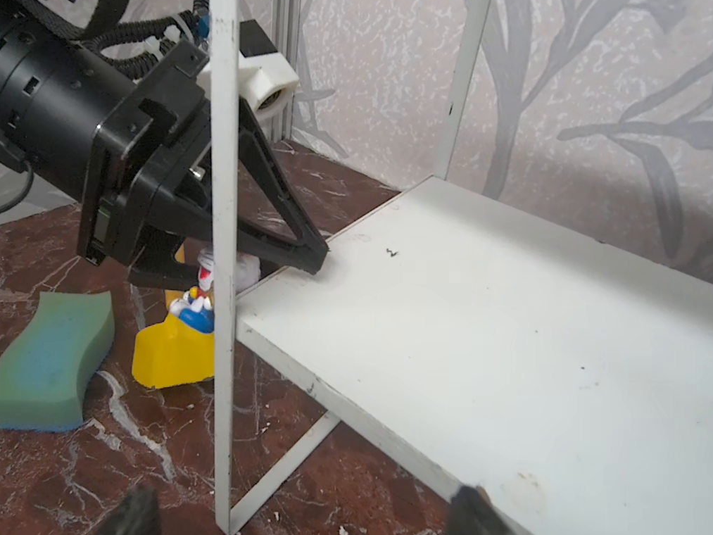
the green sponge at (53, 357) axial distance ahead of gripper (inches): 8.5
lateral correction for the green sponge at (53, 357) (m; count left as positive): 0.175
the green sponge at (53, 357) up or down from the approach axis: down
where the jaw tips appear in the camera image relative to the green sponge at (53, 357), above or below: below
